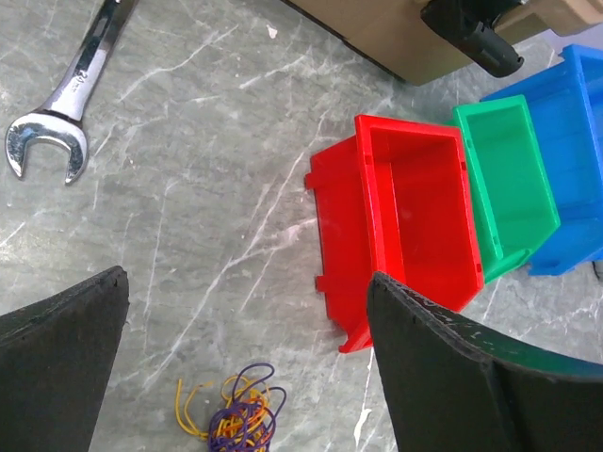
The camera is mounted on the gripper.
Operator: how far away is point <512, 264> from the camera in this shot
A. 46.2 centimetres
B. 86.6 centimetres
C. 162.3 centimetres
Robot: A
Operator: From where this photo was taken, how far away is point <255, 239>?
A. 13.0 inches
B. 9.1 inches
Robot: A
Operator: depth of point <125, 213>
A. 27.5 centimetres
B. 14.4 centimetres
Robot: A
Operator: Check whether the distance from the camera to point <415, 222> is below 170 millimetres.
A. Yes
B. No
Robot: B
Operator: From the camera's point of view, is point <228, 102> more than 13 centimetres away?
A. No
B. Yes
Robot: B
